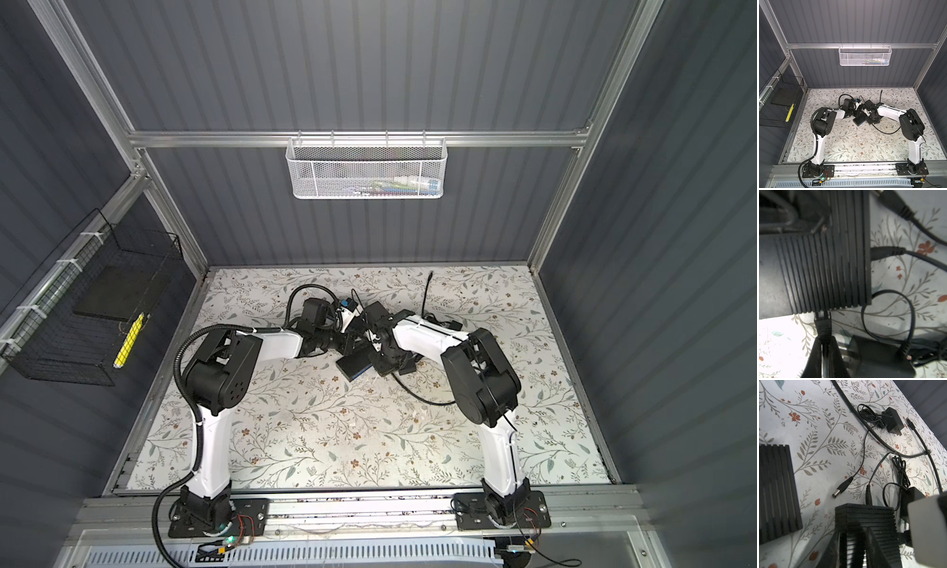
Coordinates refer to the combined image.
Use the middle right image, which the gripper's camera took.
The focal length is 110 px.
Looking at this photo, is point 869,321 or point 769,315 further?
point 869,321

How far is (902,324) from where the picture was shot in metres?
0.118

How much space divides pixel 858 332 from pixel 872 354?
0.020 metres

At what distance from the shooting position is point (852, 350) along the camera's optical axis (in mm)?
100

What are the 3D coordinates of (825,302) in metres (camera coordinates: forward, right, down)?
(0.063, -0.017, 0.011)

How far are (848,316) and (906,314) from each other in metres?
0.055

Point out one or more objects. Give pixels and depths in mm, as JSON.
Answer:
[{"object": "black power adapter", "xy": [881, 357], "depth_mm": 96}, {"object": "barrel plug", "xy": [886, 252], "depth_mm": 79}]

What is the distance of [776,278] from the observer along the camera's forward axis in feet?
0.172

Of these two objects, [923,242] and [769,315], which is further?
[923,242]

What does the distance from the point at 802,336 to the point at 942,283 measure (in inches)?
5.28

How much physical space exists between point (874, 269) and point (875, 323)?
50mm

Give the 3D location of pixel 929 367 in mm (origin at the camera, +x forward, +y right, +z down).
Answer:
(144, 80, 87)

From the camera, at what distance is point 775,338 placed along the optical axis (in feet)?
0.291

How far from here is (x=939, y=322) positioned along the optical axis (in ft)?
0.417

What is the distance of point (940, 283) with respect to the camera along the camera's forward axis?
113 millimetres

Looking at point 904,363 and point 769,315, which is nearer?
point 769,315

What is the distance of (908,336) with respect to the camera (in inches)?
4.39

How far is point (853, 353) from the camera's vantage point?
0.319ft
